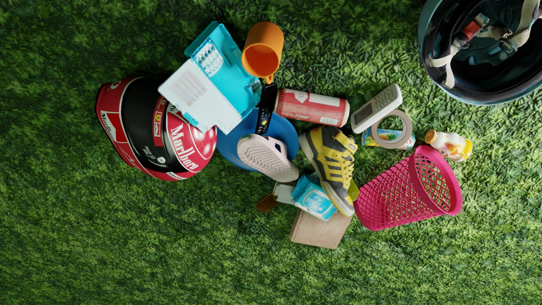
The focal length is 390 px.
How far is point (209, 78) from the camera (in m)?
0.80
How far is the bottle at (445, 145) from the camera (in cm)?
93.9
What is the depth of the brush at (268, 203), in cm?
119.8
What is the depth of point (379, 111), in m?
0.88
